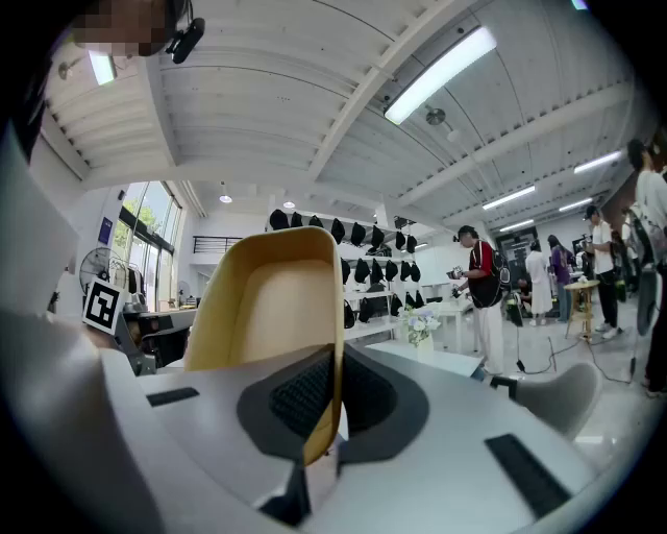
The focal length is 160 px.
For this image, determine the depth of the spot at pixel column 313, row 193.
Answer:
About 7.4 ft
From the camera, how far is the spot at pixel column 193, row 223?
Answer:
About 18.3 ft
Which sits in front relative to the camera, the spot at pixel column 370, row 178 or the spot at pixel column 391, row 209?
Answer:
The spot at pixel column 370, row 178
